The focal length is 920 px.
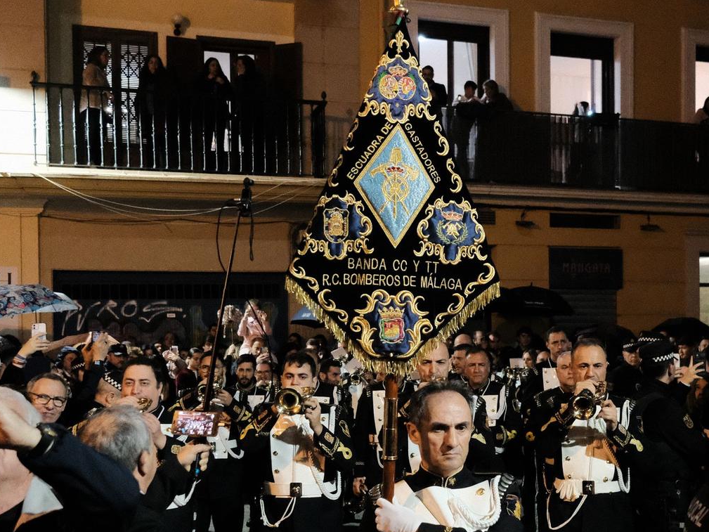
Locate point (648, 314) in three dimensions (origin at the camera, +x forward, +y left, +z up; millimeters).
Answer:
(17711, -5768, -944)

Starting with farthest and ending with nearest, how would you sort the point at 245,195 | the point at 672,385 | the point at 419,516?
1. the point at 245,195
2. the point at 672,385
3. the point at 419,516

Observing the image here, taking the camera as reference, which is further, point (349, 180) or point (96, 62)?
point (96, 62)

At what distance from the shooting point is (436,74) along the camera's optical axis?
56.4 ft

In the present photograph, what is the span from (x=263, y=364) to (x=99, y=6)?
28.3 feet

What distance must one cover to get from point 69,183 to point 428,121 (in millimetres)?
11162

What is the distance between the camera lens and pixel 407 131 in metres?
5.32

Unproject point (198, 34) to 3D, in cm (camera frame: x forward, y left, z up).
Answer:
(1682, 273, 406)

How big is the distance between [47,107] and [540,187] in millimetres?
8628

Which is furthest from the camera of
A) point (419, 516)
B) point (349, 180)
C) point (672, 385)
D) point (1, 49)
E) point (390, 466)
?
point (1, 49)

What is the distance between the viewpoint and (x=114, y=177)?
15347 mm

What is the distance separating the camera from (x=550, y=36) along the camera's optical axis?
17.7m

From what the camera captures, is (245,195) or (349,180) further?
(245,195)

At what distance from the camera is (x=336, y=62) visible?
1671cm

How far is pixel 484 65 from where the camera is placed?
17.6 m

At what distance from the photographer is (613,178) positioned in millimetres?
17698

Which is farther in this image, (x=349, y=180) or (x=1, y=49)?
(x=1, y=49)

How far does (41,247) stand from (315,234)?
36.6ft

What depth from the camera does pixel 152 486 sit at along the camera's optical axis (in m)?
4.15

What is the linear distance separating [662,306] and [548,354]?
8.23m

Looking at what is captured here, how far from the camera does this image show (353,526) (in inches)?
382

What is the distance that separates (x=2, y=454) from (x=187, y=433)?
279 centimetres

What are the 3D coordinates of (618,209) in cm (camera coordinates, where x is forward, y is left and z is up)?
(1766, -511, 109)
